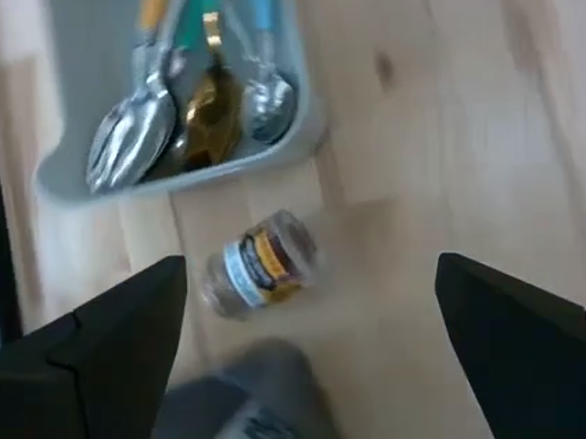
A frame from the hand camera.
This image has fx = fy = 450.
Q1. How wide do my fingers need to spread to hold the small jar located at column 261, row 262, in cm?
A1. 3.7 centimetres.

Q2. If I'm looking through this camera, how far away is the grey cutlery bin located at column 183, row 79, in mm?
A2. 251 millimetres.

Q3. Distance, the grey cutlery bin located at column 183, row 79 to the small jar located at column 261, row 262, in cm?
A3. 11.2 centimetres.

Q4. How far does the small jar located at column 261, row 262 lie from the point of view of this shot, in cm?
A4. 22.0 centimetres.

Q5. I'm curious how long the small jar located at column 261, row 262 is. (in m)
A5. 0.064 metres.

